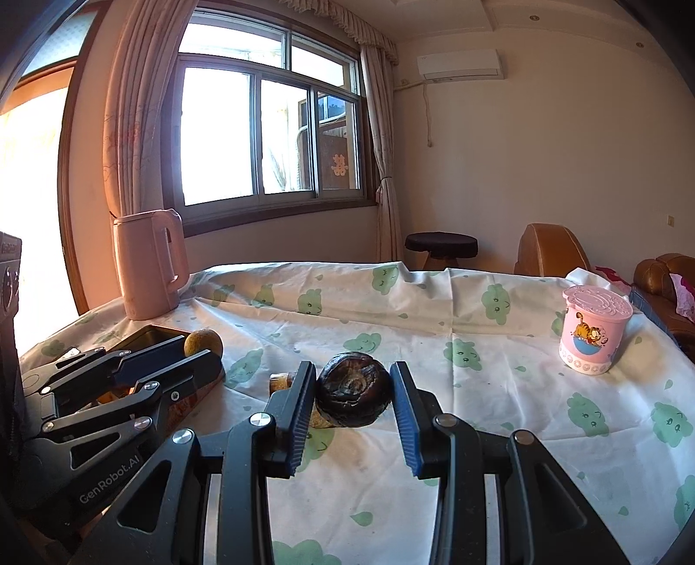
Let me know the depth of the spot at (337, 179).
About 2.07 meters.
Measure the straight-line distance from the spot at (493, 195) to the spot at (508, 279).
About 2.07 meters.
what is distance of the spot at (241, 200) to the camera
About 1.35 meters.
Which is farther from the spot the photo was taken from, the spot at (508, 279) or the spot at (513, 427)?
The spot at (508, 279).
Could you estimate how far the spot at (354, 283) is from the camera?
About 0.42 meters.
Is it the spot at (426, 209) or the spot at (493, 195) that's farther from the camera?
The spot at (426, 209).
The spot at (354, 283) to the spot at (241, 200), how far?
About 1.24 meters.
